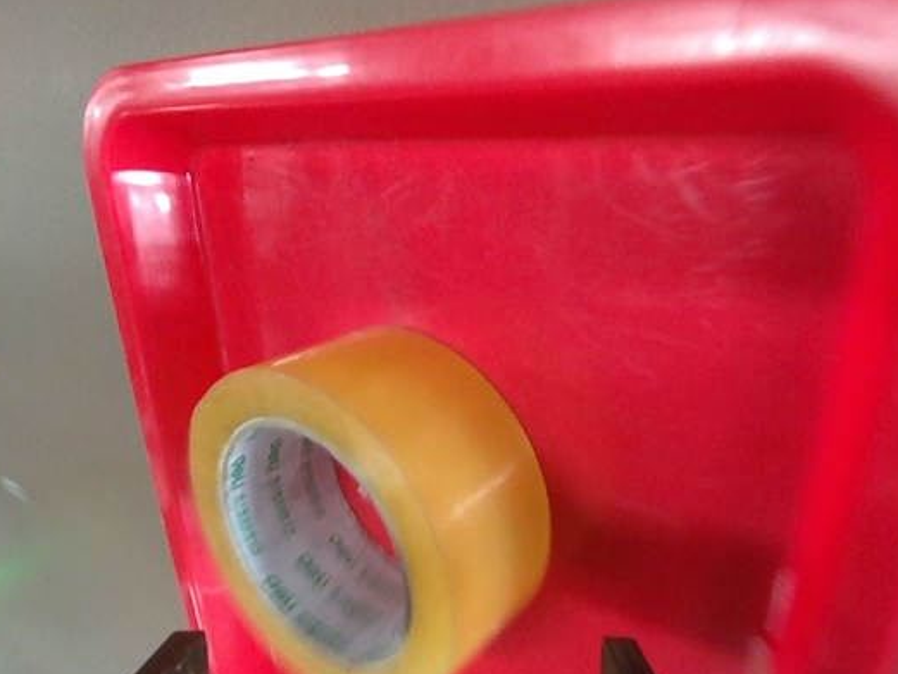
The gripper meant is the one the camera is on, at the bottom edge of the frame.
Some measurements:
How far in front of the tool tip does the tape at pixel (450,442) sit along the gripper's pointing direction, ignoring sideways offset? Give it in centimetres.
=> 2.2 cm more.
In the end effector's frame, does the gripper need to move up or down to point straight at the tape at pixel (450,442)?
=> The gripper should go up.
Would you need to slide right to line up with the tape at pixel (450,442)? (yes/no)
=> Yes
